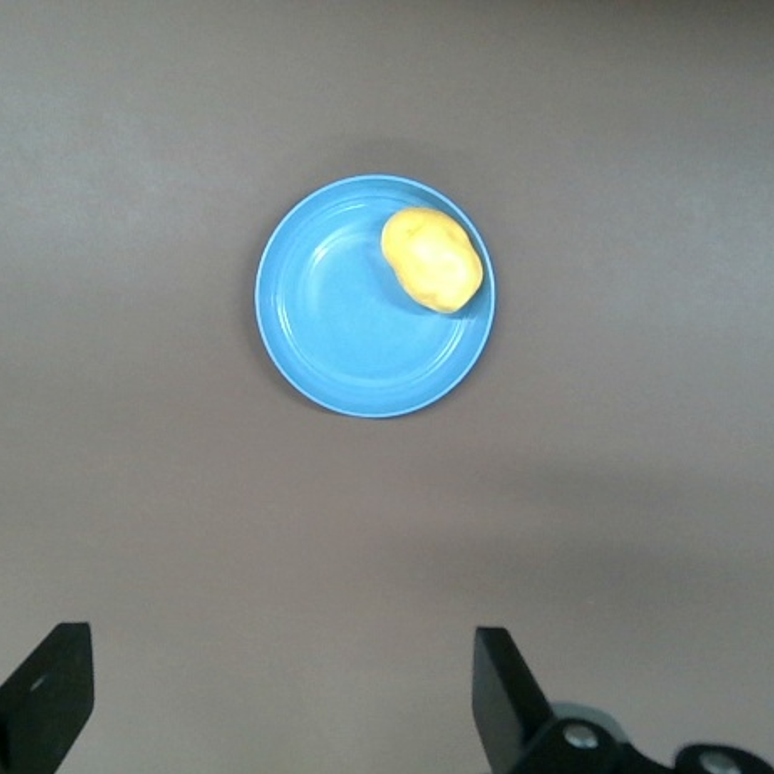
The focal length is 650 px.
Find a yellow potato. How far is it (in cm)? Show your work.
Position in the image: (431, 255)
Endpoints: (405, 210), (461, 307)
Size in the image = sqrt((461 - 405)**2 + (307 - 210)**2) = 112 px
Actual size ~ 8.9 cm
Distance = focal length * actual size / size in the image = 650 * 8.9 / 112 = 51.7 cm
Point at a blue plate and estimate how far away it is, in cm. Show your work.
Position in the image: (345, 334)
Endpoints: (374, 176), (374, 416)
Size in the image = 416 - 176 = 240 px
Actual size ~ 20.0 cm
Distance = focal length * actual size / size in the image = 650 * 20.0 / 240 = 54.2 cm
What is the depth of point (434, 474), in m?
0.579
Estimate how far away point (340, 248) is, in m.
0.550
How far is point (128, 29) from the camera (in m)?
0.534
